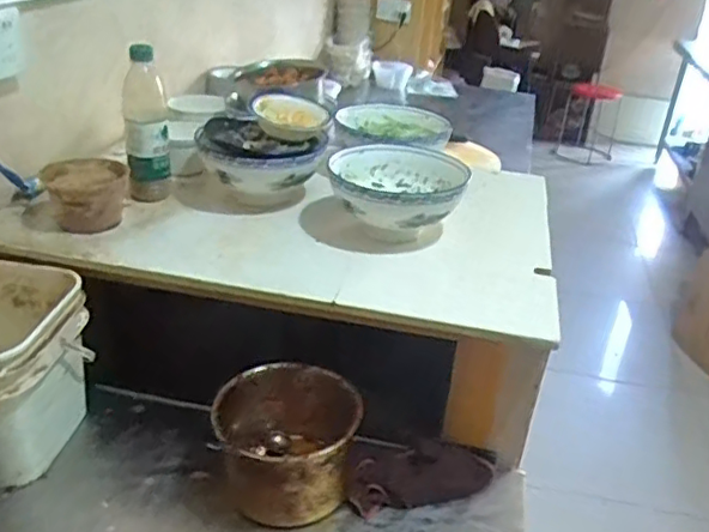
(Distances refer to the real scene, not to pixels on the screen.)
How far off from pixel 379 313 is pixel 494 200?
0.359 m

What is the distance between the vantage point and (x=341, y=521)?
0.809 meters

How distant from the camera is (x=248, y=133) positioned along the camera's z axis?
1005 mm

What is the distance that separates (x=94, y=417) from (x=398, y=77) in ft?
6.166

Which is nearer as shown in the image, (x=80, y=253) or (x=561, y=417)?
(x=80, y=253)

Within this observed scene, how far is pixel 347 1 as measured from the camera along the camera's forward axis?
7.741ft

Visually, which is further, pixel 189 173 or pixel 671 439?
pixel 671 439

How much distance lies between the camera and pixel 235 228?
939mm

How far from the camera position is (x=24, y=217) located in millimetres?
943

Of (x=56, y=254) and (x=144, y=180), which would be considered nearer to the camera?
(x=56, y=254)

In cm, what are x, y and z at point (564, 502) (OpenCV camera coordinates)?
(58.3, 65.6, 191.3)

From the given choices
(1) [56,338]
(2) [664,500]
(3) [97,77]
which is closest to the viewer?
(1) [56,338]

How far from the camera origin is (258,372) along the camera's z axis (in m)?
0.861

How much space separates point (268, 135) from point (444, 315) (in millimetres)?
395

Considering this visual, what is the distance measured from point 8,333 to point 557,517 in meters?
1.525

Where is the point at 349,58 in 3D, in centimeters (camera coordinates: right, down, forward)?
(-1.9, -73.5, 243.8)

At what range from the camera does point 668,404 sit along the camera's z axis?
2.209m

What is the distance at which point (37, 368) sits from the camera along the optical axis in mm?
782

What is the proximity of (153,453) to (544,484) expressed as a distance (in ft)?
4.497

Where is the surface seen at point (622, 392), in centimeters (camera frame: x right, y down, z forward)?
(89.1, 42.0, 229.4)

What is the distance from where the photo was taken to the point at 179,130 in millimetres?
1098

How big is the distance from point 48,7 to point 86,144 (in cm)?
22.4

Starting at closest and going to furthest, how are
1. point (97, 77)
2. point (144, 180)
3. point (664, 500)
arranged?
point (144, 180), point (97, 77), point (664, 500)
